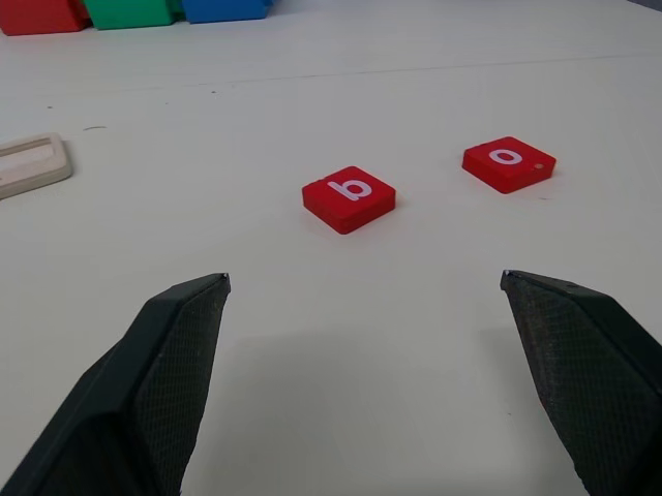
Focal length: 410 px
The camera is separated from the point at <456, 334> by 12.0 centimeters.
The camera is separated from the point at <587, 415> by 7.1 centimeters.
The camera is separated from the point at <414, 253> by 15.5 centimeters.
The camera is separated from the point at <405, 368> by 11.5 centimeters.
